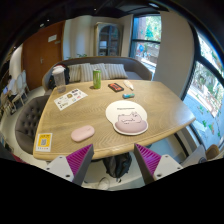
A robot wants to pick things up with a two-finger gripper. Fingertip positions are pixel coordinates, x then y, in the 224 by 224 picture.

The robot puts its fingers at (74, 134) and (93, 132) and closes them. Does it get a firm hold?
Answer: No

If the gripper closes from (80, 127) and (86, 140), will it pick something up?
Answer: Yes

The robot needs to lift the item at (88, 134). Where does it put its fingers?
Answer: [[80, 126], [86, 142]]

